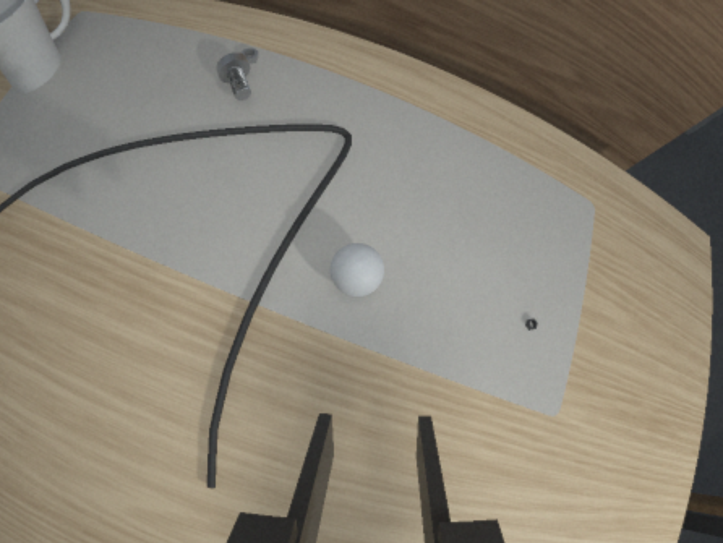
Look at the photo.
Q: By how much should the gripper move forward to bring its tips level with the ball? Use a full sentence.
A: Counting only the direction the gripper points, the ball is ahead of the jaw tips by 5.2 inches.
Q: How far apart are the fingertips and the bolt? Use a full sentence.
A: The distance separating the bolt from the fingertips is 12.8 inches.
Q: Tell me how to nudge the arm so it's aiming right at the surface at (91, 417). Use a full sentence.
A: To point right at the surface at (91, 417), I need to shift 8.7 inches left and 2.0 inches down.
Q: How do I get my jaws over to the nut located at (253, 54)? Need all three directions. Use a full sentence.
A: My fingers reach the nut located at (253, 54) once I move 5.0 inches left, 9.9 inches up and 9.4 inches forward.
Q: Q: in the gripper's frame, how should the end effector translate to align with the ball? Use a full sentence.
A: The alignment correction needed for the ball in the gripper frame is 0.6 inches left and 1.9 inches up.
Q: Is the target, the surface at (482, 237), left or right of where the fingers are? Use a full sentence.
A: Relative to the end effector, the surface at (482, 237) falls on the right.
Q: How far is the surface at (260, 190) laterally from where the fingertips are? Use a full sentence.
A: The lateral shift required before the jaws line up with the surface at (260, 190) is 3.9 inches left.
